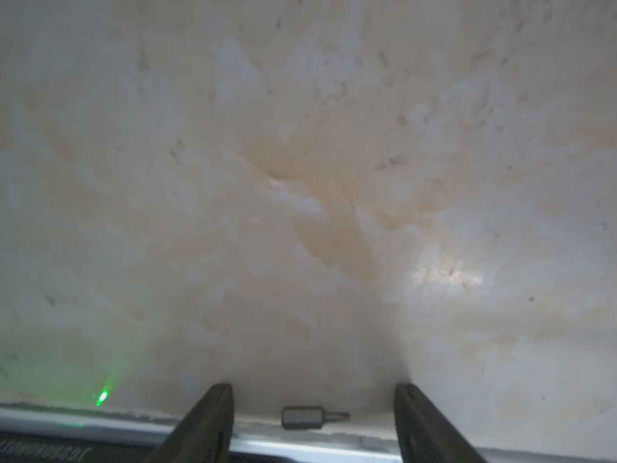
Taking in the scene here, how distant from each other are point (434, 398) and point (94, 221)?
0.386ft

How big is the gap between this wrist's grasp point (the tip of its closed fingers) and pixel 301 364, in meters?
0.02

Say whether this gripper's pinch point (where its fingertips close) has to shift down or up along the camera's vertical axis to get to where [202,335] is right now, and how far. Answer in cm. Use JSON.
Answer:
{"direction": "up", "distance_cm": 2.2}

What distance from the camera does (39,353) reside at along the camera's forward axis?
8.1cm

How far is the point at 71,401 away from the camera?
88 millimetres

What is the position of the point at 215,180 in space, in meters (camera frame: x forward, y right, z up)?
(0.067, -0.024, 0.012)

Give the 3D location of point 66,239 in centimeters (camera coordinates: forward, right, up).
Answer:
(7.1, -6.8, -0.2)

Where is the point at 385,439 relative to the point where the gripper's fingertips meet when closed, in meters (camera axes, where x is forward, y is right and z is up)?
(0.001, 0.030, -0.019)

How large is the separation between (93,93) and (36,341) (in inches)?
2.99

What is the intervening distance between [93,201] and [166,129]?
2.8cm

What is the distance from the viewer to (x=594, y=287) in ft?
0.25

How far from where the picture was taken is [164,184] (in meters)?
0.07

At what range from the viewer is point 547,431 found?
0.308 ft

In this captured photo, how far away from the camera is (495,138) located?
0.212ft

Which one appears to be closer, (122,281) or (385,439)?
(122,281)

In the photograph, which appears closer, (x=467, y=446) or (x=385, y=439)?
(x=467, y=446)

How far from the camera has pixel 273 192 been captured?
6.8 centimetres

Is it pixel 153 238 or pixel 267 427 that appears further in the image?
pixel 267 427

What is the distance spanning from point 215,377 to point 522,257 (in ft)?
0.33

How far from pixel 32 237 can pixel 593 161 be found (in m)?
0.15

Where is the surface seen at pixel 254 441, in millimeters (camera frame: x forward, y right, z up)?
(92, -20, -72)

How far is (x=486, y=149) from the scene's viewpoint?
0.215 ft

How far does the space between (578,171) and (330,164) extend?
0.06 meters

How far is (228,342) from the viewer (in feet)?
0.27

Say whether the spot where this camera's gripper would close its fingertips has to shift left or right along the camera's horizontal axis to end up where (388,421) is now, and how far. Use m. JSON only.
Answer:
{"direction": "right", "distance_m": 0.031}
